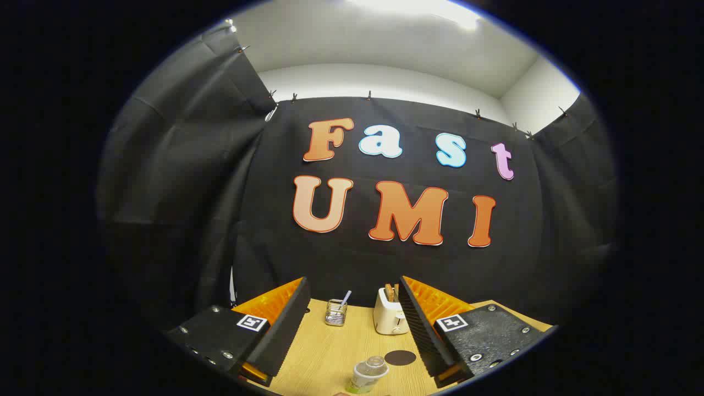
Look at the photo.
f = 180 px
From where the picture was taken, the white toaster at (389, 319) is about 0.417 metres away.
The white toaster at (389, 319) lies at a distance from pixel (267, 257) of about 0.608 metres.
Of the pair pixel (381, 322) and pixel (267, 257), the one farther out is pixel (267, 257).
